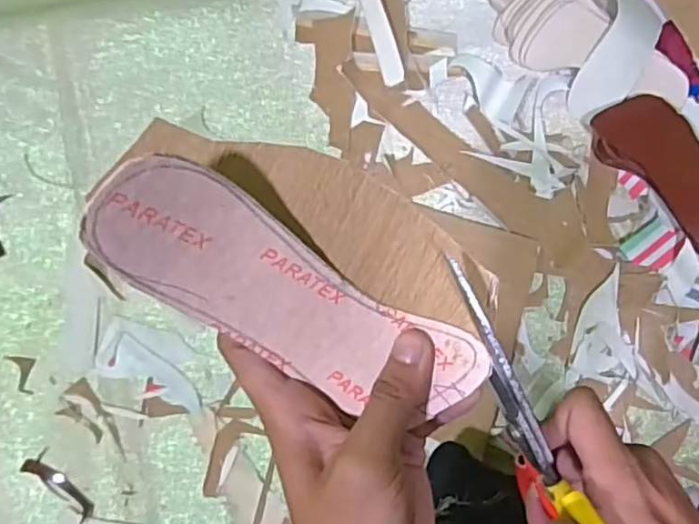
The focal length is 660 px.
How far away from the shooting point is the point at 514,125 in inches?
26.26

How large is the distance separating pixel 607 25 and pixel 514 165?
166mm

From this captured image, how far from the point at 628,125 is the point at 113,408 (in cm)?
58.4

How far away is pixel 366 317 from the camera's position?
28.7cm

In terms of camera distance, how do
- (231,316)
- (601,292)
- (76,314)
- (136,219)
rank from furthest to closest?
(76,314), (601,292), (231,316), (136,219)

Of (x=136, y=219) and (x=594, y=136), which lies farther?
(x=594, y=136)

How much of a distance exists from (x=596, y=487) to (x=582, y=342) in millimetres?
394

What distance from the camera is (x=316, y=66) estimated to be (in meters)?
0.708

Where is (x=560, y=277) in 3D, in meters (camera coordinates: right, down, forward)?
(0.219, 0.015, 0.644)

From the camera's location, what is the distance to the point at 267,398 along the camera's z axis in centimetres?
29.1

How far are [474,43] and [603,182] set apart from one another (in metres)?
0.197

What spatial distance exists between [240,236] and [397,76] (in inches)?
18.31

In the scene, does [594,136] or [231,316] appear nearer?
[231,316]

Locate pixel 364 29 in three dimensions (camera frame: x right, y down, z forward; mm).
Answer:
(23, -239, 705)

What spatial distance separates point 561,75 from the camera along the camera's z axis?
661mm

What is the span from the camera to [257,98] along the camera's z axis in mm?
718

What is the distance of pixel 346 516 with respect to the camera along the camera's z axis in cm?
25.5

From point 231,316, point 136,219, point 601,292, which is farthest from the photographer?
point 601,292

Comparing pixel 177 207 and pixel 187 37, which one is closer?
pixel 177 207

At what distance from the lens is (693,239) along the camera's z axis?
589 mm

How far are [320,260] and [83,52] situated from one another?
569 millimetres

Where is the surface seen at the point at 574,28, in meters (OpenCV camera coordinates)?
(0.233, -0.238, 0.651)

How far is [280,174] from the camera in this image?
27.4cm
